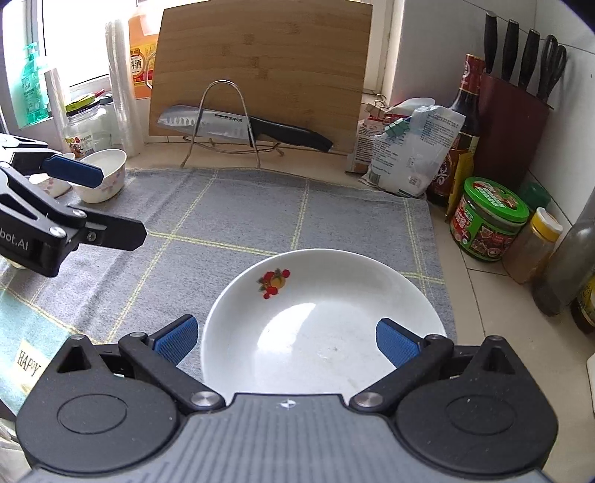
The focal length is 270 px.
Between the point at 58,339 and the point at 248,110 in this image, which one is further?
the point at 248,110

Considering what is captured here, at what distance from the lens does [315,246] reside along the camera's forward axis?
1.024ft

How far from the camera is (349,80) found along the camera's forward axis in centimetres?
33.6

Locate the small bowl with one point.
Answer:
(106, 174)

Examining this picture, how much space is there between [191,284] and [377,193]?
285mm

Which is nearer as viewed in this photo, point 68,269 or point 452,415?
point 452,415

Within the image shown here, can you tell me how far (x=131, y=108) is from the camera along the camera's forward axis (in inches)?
16.60

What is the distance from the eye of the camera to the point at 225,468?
0.036 meters

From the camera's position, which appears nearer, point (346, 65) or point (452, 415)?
point (452, 415)

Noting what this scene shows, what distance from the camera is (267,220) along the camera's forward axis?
1.116 ft

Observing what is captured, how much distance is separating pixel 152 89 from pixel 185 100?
76mm

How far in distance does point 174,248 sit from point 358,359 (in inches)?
9.04

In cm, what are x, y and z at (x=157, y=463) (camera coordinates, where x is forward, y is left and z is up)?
(3.4, 2.3, -3.7)

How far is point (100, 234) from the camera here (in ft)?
0.383

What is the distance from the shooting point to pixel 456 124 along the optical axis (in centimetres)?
29.4

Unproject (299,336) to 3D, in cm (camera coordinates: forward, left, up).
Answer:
(22.0, -0.9, -6.7)

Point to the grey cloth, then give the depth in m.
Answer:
(241, 219), 0.342 m

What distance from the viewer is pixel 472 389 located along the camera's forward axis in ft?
0.167

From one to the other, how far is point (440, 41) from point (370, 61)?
0.542 feet

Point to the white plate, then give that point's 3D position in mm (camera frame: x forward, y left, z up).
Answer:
[323,319], at (229, -30, -55)
